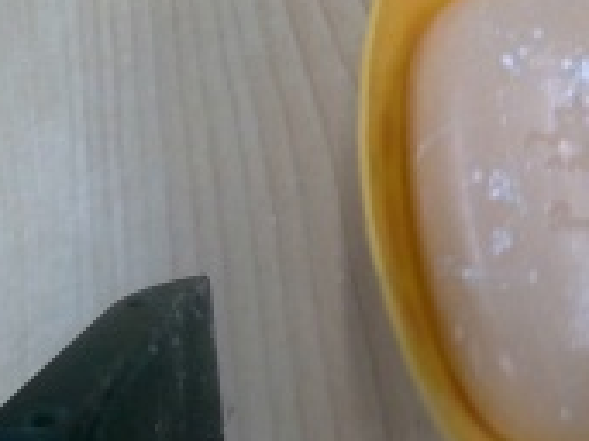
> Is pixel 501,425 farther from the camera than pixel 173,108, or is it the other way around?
pixel 173,108
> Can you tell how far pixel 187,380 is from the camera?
0.091 m
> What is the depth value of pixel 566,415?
0.120 m
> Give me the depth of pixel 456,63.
0.135 m
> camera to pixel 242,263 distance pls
0.187 m
